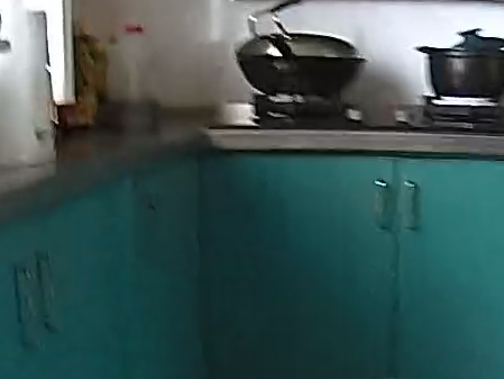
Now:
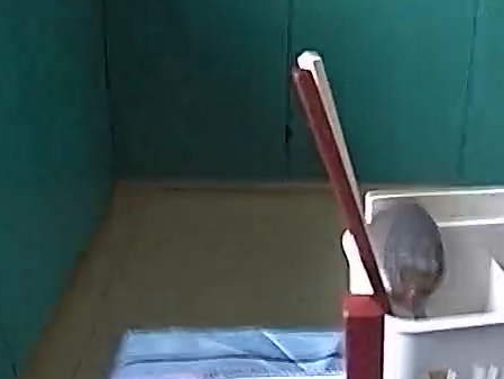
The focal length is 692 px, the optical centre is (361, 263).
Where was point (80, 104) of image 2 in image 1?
[178, 373]
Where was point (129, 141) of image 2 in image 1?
out of view
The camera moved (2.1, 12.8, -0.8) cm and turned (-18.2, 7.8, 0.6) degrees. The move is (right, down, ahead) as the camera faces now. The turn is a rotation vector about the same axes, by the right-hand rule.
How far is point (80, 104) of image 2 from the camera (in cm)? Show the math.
Same point in image 1: (178, 373)
Lens distortion: too large to triangulate
Depth: about 131.3 cm
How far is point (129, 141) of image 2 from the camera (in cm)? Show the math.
Same point in image 1: out of view, so can't triangulate
Depth: about 159.0 cm
